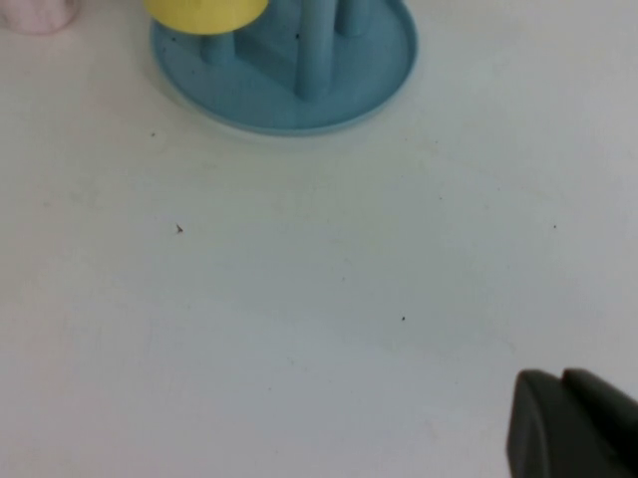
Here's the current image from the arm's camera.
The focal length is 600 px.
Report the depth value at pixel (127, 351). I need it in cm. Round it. 32
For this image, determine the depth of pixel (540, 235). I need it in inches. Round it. 15
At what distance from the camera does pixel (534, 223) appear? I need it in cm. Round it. 38
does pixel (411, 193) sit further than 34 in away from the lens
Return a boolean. False
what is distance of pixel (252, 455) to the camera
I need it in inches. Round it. 12
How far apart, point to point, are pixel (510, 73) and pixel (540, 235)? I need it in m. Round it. 0.14
